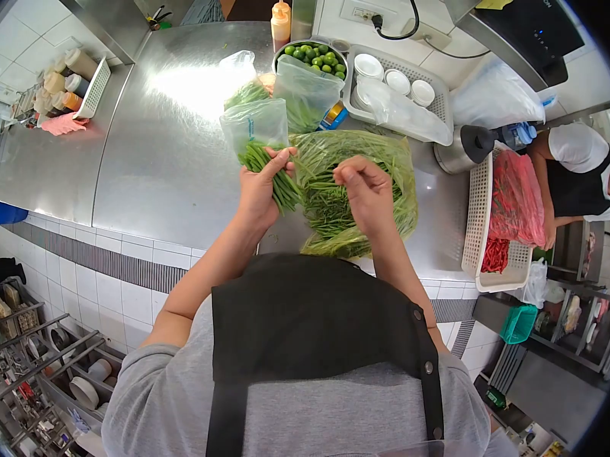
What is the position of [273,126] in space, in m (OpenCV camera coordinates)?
(-0.059, -0.202, 0.432)

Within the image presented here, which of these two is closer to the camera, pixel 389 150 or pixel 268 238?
pixel 389 150

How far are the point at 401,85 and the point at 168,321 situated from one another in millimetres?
776

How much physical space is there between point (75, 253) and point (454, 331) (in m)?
3.58

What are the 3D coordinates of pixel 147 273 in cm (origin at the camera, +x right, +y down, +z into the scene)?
(-114.3, 32.9, 140.9)

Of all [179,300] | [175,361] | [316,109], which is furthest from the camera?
[316,109]

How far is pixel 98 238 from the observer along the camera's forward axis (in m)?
1.34

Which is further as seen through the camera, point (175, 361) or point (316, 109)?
point (316, 109)

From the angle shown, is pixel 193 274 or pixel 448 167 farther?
pixel 448 167

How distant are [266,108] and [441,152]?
501 millimetres

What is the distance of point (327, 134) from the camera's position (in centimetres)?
49.1

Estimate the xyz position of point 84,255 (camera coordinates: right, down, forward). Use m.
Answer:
(-1.923, 0.236, 1.362)

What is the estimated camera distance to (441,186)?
65.2cm

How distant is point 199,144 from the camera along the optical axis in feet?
1.78

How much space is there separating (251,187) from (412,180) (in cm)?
37.8

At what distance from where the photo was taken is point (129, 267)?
1.41 m

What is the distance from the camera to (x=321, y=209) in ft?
1.78

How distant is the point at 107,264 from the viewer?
4.564 feet

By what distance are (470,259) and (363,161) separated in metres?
0.51

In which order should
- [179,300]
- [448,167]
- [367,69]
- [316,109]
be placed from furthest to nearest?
[448,167] → [367,69] → [316,109] → [179,300]

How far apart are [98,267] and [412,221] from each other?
221.5cm

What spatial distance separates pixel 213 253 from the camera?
34.7cm

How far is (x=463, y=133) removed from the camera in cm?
47.7
